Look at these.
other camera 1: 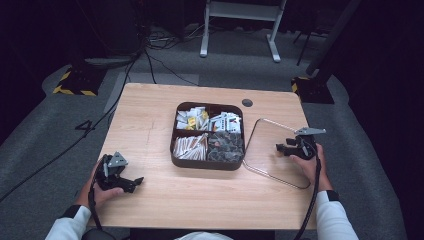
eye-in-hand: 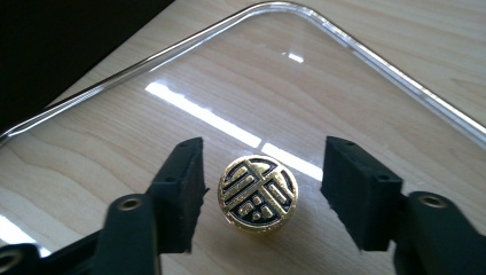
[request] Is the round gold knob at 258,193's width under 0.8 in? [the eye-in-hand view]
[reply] no
